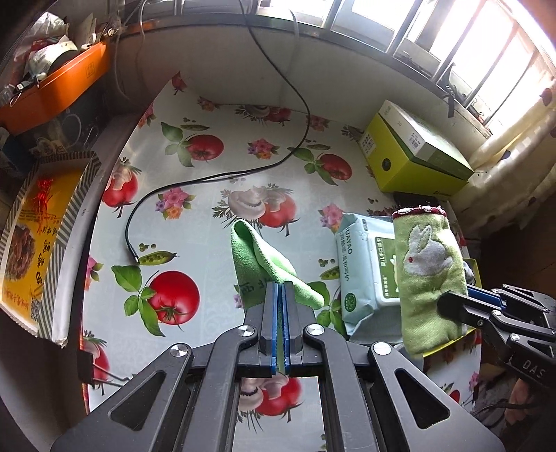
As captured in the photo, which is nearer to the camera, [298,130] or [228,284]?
[228,284]

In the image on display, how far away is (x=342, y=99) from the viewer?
1.285ft

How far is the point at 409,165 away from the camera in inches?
12.44

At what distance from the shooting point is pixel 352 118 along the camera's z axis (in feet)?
1.432

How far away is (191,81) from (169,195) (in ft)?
0.864

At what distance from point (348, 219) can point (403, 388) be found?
258 mm

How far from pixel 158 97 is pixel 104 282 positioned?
0.310 meters

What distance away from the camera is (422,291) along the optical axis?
0.124 meters

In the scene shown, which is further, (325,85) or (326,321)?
(325,85)

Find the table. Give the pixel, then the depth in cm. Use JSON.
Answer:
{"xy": [209, 215], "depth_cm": 28.8}

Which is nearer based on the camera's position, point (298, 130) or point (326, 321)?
point (326, 321)

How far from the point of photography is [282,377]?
0.710 feet

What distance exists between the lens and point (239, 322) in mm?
237

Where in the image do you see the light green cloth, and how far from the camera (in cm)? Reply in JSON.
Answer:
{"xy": [257, 264], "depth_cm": 12.4}

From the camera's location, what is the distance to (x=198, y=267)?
10.04 inches

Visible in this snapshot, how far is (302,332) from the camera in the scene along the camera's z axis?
80 millimetres

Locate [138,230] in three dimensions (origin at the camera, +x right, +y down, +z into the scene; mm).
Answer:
(-192, -4, 254)

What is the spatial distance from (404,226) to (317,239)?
0.173 m

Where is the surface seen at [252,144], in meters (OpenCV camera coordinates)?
(-0.044, -0.162, 0.367)
